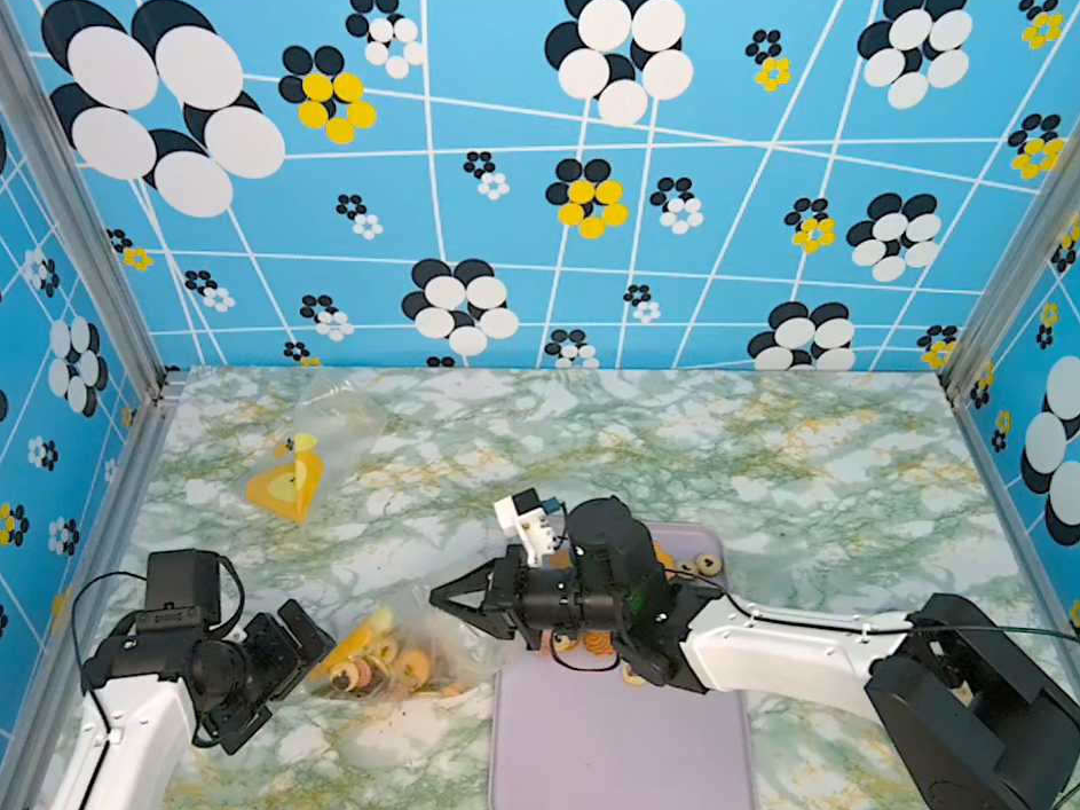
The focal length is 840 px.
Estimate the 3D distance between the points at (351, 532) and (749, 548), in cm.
49.8
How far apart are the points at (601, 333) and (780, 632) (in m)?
0.694
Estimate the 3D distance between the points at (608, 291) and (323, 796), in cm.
72.6
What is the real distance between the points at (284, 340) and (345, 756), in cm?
61.1
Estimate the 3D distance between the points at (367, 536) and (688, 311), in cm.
55.0
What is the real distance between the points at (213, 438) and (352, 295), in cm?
27.5
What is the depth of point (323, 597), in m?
1.005
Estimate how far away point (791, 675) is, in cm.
58.7
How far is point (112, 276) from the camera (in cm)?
110.9
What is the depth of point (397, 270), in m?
1.140
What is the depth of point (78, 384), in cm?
108.8
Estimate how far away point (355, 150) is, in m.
1.002
